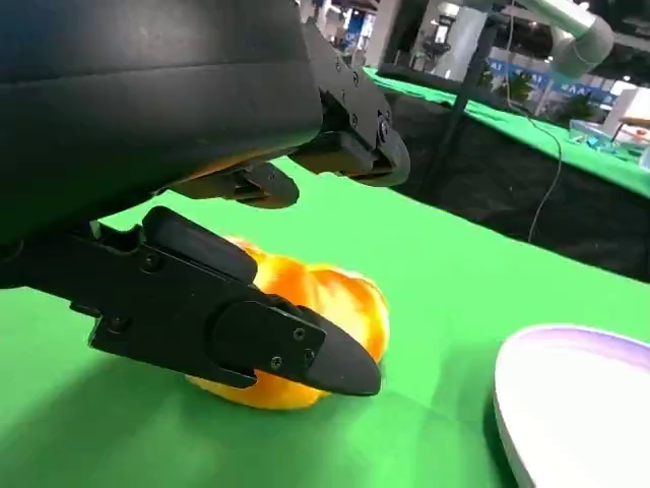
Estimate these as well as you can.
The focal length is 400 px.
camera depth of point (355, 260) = 30.1 cm
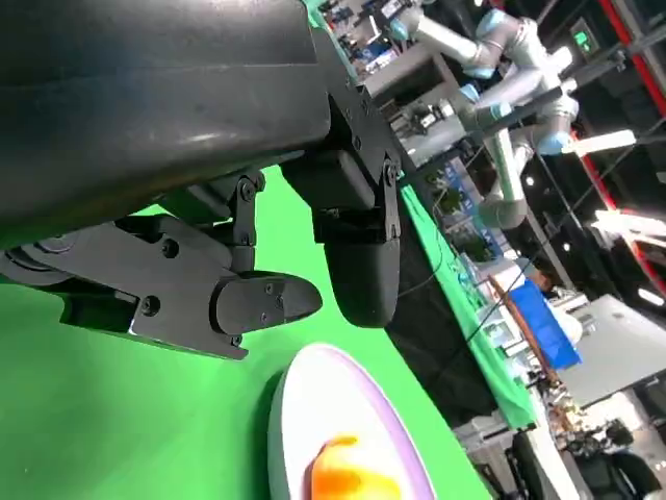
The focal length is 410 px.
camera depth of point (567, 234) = 577.8 cm
